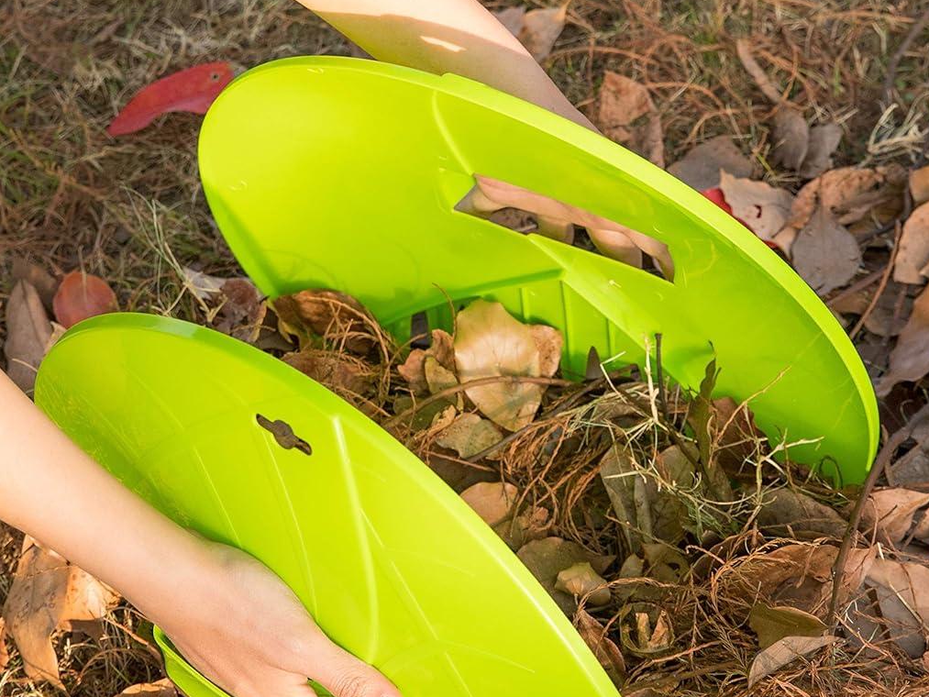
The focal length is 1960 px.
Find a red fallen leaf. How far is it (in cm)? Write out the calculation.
Location: (173, 96)
Opposite edges: (107, 127), (232, 69)
Apparent size = √((232 - 107)² + (127 - 69)²) = 138 px
Actual size ≈ 8.3 cm
Depth = focal length × actual size / apparent size = 1960 × 8.3 / 138 = 117.9 cm
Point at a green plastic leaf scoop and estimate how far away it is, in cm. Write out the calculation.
Location: (440, 251)
Opposite edges: (209, 114), (869, 383)
Apparent size = √((869 - 209)² + (383 - 114)²) = 713 px
Actual size ≈ 34.1 cm
Depth = focal length × actual size / apparent size = 1960 × 34.1 / 713 = 93.7 cm
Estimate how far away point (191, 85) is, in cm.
117.2
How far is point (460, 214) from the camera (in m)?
0.943
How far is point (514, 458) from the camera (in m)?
0.999
